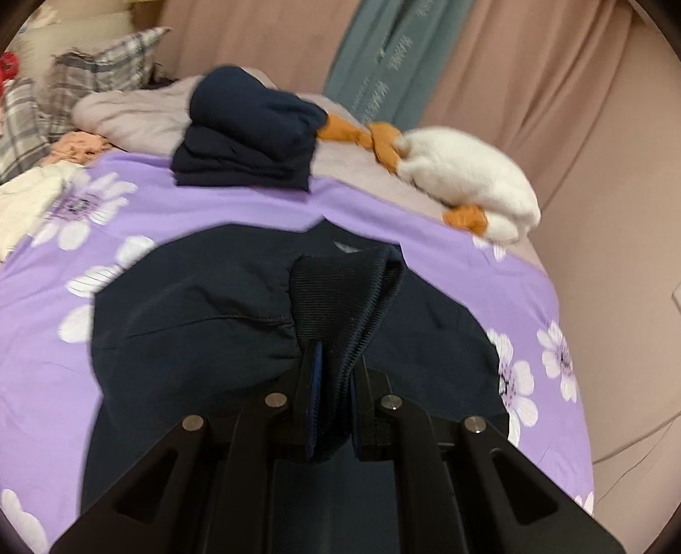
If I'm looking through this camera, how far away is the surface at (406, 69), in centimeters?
approximately 90.0 cm
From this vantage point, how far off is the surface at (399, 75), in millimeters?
approximately 929 mm
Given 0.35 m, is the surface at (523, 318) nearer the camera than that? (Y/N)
N
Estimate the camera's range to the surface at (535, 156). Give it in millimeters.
approximately 1022 mm
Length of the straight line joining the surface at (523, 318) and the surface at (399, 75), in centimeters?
approximately 105.6 cm
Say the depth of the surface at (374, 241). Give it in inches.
approximately 20.5 in
